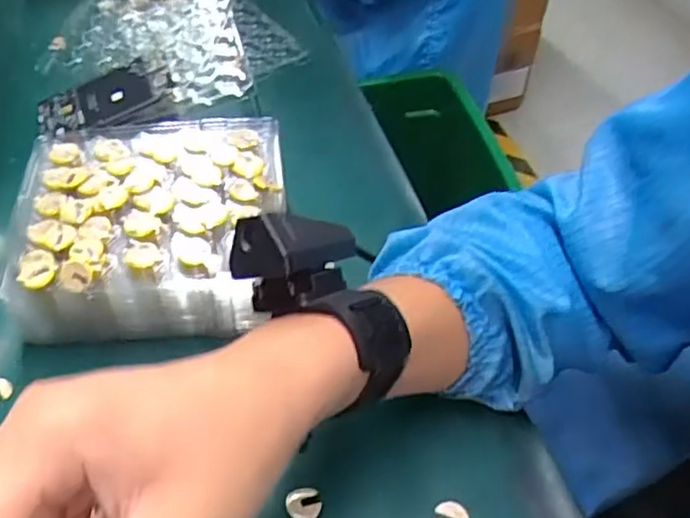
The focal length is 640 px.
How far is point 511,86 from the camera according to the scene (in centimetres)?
170.1

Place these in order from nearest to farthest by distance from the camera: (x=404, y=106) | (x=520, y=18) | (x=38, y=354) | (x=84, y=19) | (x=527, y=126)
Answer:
(x=38, y=354), (x=84, y=19), (x=404, y=106), (x=520, y=18), (x=527, y=126)

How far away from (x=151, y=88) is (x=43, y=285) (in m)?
0.253

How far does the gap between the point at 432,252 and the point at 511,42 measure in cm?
143.8

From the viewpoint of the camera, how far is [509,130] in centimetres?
173.1

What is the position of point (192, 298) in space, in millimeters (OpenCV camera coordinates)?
(-90, 23, 369)

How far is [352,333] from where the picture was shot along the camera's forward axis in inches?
10.78

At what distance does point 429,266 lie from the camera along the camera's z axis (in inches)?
13.29

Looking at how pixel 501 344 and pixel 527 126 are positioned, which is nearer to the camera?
pixel 501 344

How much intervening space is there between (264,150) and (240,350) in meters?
0.210

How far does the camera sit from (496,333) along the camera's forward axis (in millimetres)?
341

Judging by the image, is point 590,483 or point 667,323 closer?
point 667,323

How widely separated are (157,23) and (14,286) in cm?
38.5

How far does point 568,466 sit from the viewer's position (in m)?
0.541

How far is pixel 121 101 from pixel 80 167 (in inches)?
5.88

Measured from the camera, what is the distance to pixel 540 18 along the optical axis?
1.646 metres

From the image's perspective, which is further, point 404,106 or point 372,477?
point 404,106

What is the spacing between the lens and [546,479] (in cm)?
35.4

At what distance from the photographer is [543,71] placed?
1.718m

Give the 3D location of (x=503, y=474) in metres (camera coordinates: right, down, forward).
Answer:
(0.080, 0.113, 0.354)

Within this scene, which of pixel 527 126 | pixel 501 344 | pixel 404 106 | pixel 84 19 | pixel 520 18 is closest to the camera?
pixel 501 344

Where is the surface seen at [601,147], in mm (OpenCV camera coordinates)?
(135, -60, 375)

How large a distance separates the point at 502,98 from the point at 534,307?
4.779 feet
